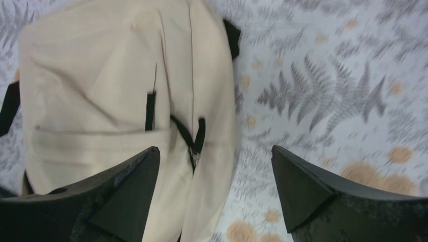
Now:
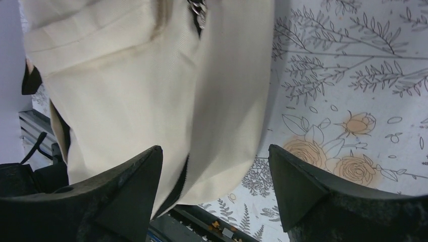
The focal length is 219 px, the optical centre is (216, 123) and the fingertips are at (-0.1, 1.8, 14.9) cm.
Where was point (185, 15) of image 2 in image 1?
[185, 155]
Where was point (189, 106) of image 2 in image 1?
[181, 205]
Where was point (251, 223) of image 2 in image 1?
out of view
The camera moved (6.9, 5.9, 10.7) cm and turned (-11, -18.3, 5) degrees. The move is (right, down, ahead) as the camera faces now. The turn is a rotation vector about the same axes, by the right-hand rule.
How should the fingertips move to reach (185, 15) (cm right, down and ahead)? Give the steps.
Same point in image 1: (185, 155)
Lens distortion: small
Corrected for the turn = (185, 155) rotated by (11, 18.3, -5) degrees = (257, 112)
Parallax in y = 112 - 15 = 97 px
Pixels from centre = 112 - 123 = -11 px
Depth = (focal length * move down - pixels from centre * move ahead) / parallax = (219 * 5.9 - (-11) * 10.7) / 97 = (1292.1 - (-117.7)) / 97 = 1409.8 / 97 = 14.5 cm
Right of the camera = (x - centre x) * depth / focal length = (185 - 216) * 14.5 / 219 = -2.1 cm
Down from the camera = (y - centre y) * depth / focal length = (15 - 123) * 14.5 / 219 = -7.2 cm
Offset = (right, down, depth) - fingertips = (-2.1, -7.2, 14.5) - (-0.1, 1.8, 14.9) = (-2.0, -9.0, -0.4) cm
Between the fingers? no
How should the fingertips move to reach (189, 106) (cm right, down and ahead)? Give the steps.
Same point in image 1: (181, 205)
Lens distortion: small
Corrected for the turn = (181, 205) rotated by (11, 18.3, -5) degrees = (257, 159)
Parallax in x = 257 - 189 = 68 px
Pixels from centre = 257 - 216 = 41 px
Depth = (focal length * move right - pixels from centre * move ahead) / parallax = (219 * 6.9 - 41 * 10.7) / 68 = (1511.1 - 438.7) / 68 = 1072.4 / 68 = 15.8 cm
Right of the camera = (x - centre x) * depth / focal length = (189 - 216) * 15.8 / 219 = -1.9 cm
Down from the camera = (y - centre y) * depth / focal length = (106 - 123) * 15.8 / 219 = -1.2 cm
Offset = (right, down, depth) - fingertips = (-1.9, -1.2, 15.8) - (-0.1, 1.8, 14.9) = (-1.8, -3.0, 0.9) cm
Between the fingers? no
